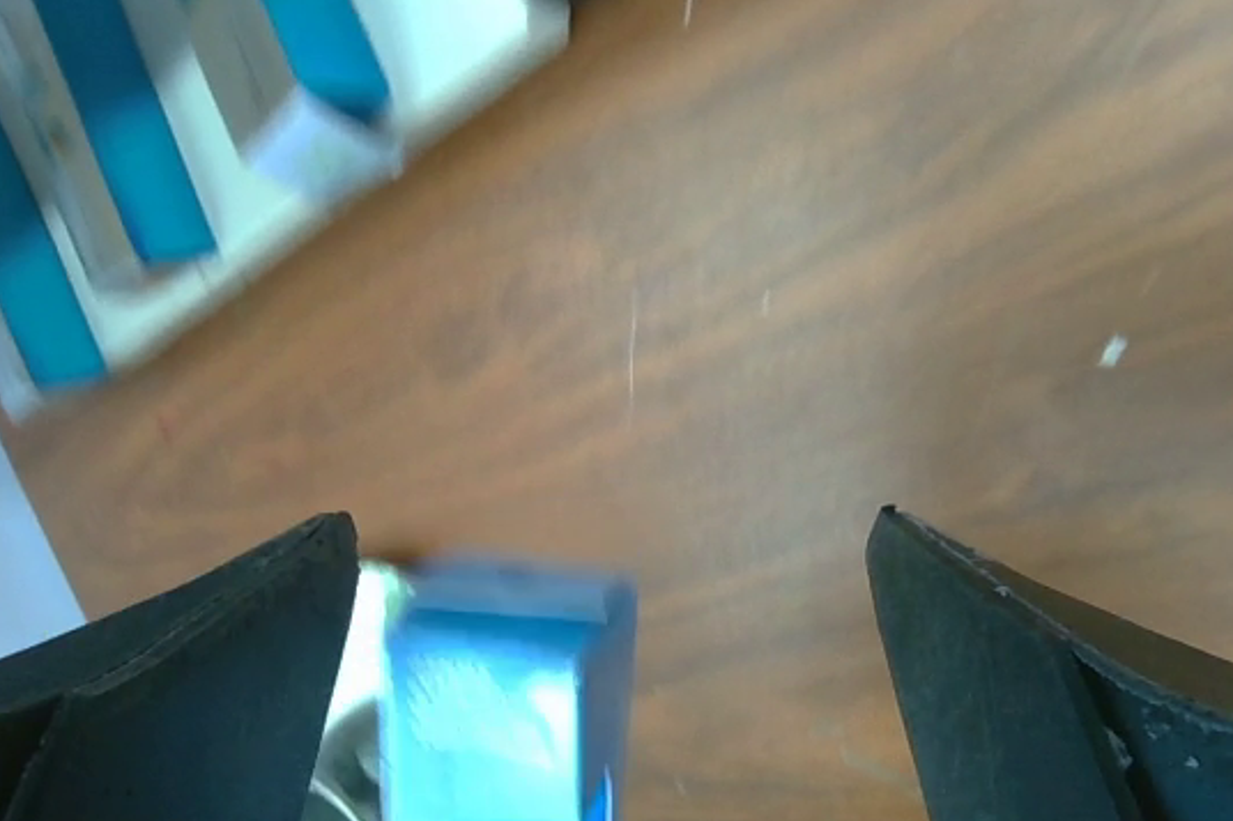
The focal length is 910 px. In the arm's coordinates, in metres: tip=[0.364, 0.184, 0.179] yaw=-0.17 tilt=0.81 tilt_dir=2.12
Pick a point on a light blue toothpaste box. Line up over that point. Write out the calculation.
Light blue toothpaste box: pixel (511, 661)
Going straight down, the gripper lands at: (916, 350)
Offset right in the image ~ -0.012 m
Offset up in the image ~ -0.021 m
Image right, in the arm's axes = (cos(yaw), sin(yaw)) = (cos(-0.17), sin(-0.17)) = (0.986, -0.169)
Image up, in the arm's axes = (-sin(yaw), cos(yaw)) = (0.169, 0.986)
Move = offset right * image right + offset up * image up = -0.012 * (0.986, -0.169) + (-0.021) * (0.169, 0.986) = (-0.015, -0.019) m
Target = tip + move = (0.364, 0.184) + (-0.015, -0.019) = (0.349, 0.165) m
Distance to move = sqrt((-0.015)**2 + (-0.019)**2) = 0.024 m
Lined up before the move (within 0.02 m)? 0.024 >= 0.02, so no
